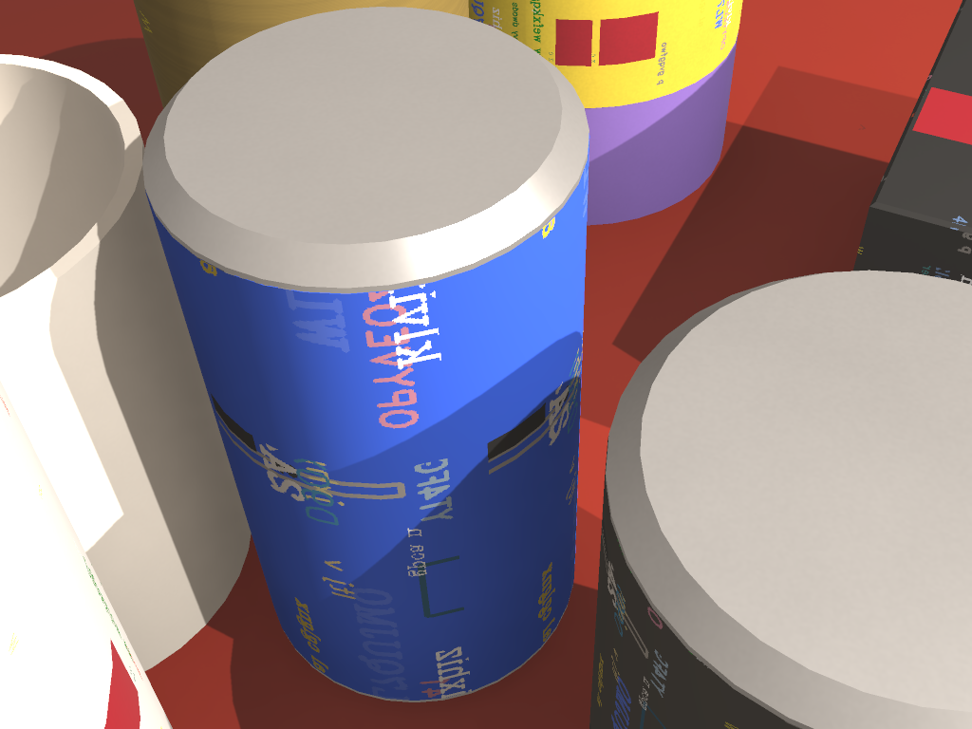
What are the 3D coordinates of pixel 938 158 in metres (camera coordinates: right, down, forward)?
(0.087, -0.040, 0.232)

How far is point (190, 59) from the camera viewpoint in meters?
0.250

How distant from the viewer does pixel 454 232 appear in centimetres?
15.8

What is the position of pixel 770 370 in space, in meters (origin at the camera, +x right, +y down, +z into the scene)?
(0.037, 0.001, 0.155)

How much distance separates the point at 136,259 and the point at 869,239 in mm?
135

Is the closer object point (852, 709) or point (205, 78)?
point (852, 709)

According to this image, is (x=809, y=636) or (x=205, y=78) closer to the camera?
(x=809, y=636)

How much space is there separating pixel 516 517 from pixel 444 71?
0.248 feet

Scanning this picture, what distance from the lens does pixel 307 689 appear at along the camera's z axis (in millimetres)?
247

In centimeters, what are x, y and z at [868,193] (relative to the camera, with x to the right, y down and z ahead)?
(11.0, -5.0, 34.8)

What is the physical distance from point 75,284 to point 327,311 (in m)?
0.050

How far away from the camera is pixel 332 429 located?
0.178 m

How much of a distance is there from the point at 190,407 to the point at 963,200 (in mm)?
150

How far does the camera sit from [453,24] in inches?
7.53

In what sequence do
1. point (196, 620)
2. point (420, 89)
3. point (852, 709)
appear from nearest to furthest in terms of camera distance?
point (852, 709), point (420, 89), point (196, 620)

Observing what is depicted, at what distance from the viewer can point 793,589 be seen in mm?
133

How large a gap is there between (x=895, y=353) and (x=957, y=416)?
12 millimetres

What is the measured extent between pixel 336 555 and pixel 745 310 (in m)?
0.084

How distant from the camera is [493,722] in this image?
24.1 centimetres

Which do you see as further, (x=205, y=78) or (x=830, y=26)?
(x=830, y=26)

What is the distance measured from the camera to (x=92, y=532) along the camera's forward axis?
21.7cm

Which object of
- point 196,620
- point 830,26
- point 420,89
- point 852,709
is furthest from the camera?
point 830,26

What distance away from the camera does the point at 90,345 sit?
0.194 meters
